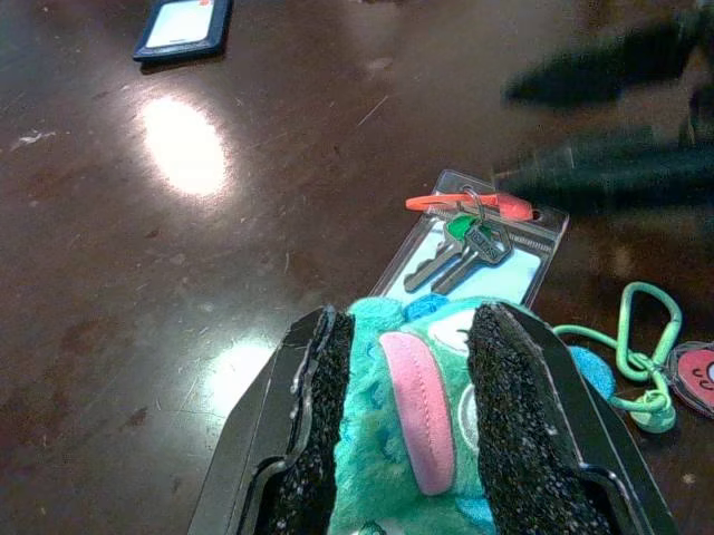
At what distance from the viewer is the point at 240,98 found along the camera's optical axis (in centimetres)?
31.2

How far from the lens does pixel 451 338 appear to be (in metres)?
0.14

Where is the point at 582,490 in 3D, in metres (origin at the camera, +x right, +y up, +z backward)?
(0.032, -0.032, -0.065)

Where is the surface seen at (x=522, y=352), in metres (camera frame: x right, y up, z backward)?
(0.030, -0.016, -0.084)

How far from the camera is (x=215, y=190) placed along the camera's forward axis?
0.834 feet

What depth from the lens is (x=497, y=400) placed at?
0.09 m

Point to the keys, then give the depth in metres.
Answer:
[456,251], 0.201 metres

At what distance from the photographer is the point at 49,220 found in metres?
0.26

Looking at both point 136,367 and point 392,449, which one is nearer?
point 392,449

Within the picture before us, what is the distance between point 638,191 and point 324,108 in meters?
0.20

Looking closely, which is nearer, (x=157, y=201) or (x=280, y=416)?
(x=280, y=416)

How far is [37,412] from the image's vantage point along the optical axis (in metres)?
0.18

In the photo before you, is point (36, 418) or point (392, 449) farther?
point (36, 418)

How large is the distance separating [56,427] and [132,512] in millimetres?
51

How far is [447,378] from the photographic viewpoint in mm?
125

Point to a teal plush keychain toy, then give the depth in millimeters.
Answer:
(418, 390), 123 millimeters

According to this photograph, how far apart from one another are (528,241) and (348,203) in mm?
89

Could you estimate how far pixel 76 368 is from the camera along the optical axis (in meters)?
0.19

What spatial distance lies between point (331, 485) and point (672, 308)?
0.504 feet

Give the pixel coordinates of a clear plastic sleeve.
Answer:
[515, 275]

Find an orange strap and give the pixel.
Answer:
(511, 206)
